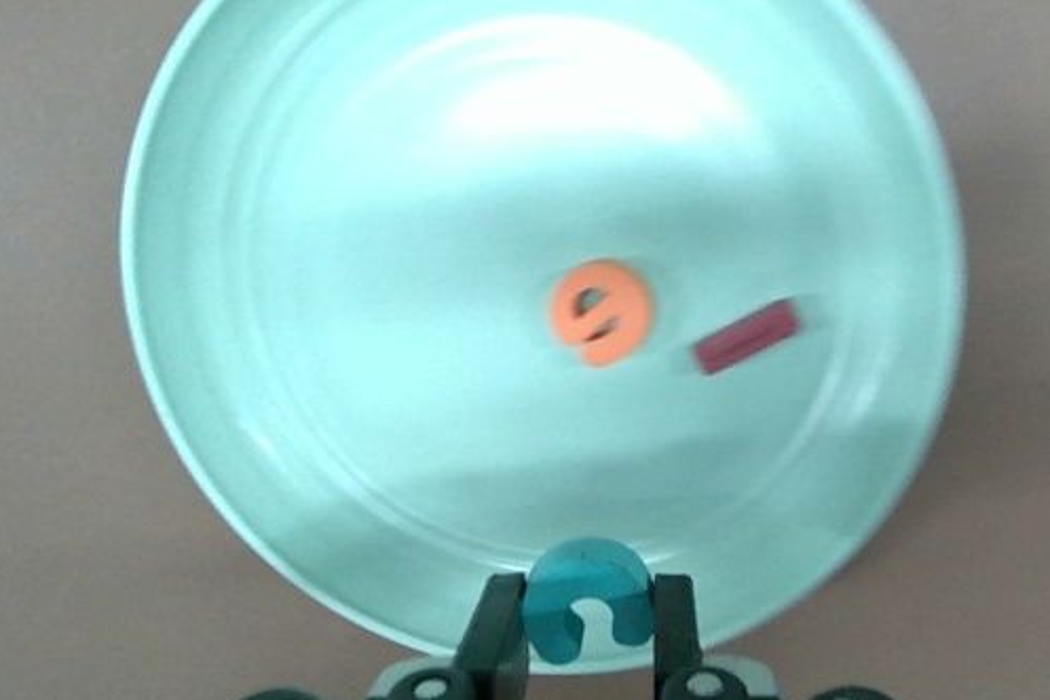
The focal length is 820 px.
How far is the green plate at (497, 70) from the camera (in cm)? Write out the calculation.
True size ≈ 19.5 cm
Edges: (123, 261), (959, 235)
Size in the image = sqrt((959 - 123)^2 + (261 - 235)^2) = 836 px
Distance = focal length * true size / size in the image = 820 * 19.5 / 836 = 19.1 cm
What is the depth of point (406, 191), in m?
0.205
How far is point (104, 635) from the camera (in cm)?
25.1
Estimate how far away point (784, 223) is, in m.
0.203
